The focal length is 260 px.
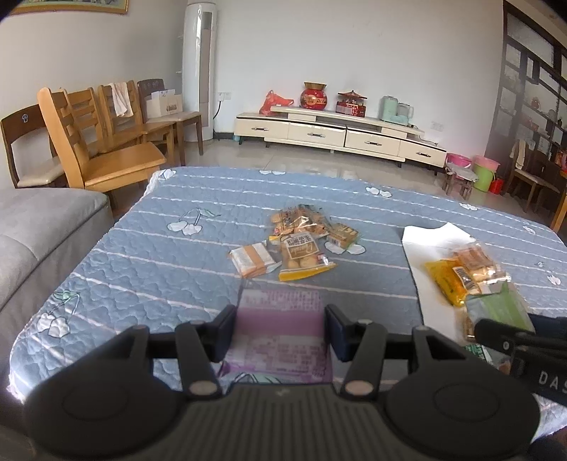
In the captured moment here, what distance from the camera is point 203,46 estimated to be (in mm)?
2082

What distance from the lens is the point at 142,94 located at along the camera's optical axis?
175.3 centimetres

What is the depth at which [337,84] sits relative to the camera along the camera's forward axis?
93.76 inches

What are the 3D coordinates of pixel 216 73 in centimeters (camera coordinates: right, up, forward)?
(-74.9, 197.9, 246.2)

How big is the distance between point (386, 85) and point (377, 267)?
9.067ft

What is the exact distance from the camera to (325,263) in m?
0.35

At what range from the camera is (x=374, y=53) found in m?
2.12

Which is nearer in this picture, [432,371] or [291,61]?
[432,371]

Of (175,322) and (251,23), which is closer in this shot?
(175,322)

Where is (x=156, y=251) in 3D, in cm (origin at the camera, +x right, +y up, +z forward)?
(-20.4, -0.5, 39.5)

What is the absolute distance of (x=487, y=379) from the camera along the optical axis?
51mm

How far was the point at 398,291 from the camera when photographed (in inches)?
14.02

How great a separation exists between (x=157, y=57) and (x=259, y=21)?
3.763 ft

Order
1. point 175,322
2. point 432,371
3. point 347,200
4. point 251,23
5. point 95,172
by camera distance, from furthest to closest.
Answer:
point 251,23 → point 95,172 → point 347,200 → point 175,322 → point 432,371

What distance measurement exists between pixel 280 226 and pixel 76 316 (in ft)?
1.14

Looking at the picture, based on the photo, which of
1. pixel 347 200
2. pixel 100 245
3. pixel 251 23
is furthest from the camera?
pixel 251 23

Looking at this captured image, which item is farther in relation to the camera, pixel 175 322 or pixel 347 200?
pixel 347 200

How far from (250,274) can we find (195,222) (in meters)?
0.18

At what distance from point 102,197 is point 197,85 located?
222.7 centimetres

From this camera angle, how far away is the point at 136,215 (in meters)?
0.48

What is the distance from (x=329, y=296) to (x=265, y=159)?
2.21 m

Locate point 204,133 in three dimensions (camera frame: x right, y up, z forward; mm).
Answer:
(-869, 1273, 2667)

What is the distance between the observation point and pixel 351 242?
435 millimetres
